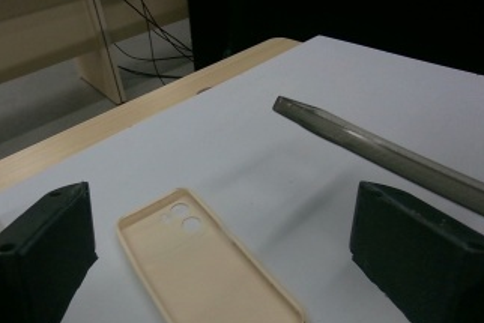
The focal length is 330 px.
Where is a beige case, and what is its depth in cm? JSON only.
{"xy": [233, 314], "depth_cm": 23.2}
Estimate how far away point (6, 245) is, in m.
0.065
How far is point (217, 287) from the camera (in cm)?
24.8
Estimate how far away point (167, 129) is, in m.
0.416
